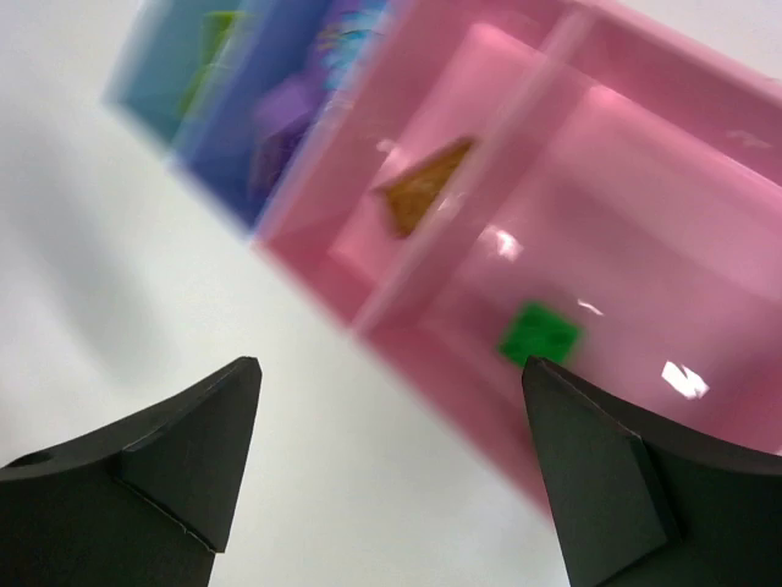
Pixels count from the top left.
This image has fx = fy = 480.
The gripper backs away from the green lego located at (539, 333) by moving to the left.
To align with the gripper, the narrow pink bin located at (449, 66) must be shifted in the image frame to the left.
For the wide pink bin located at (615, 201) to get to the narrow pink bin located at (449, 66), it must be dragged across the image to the left.
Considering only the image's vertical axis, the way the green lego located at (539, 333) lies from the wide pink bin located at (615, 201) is down.
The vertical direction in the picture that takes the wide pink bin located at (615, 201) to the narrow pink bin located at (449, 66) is up.
